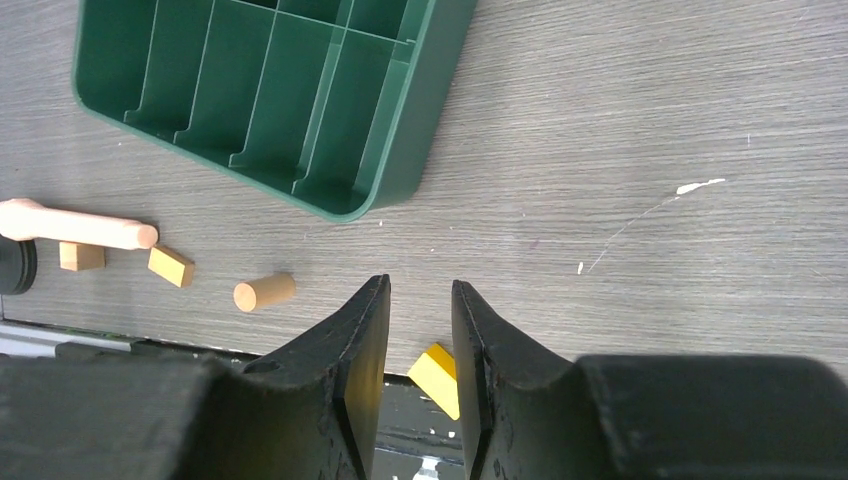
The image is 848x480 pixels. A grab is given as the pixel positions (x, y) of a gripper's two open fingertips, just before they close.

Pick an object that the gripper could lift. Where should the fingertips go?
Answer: [[263, 264], [277, 314]]

